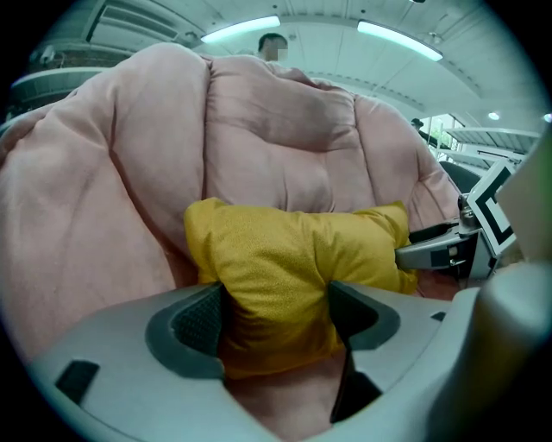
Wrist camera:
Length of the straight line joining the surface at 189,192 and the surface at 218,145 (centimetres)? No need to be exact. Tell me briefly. approx 9 cm
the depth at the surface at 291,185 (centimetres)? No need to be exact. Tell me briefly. About 21 cm.
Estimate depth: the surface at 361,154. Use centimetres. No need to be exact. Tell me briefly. Approximately 26 cm.
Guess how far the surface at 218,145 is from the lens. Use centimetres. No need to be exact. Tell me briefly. Approximately 16 cm.
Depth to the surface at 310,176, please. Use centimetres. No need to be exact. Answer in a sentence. The surface at 310,176 sits about 22 cm away.
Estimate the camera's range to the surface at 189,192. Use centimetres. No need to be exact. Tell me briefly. About 13 cm from the camera.
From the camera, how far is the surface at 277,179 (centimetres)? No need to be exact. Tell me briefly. Looks like 20 cm.
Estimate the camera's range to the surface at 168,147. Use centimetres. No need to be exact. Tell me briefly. 10 cm, roughly.
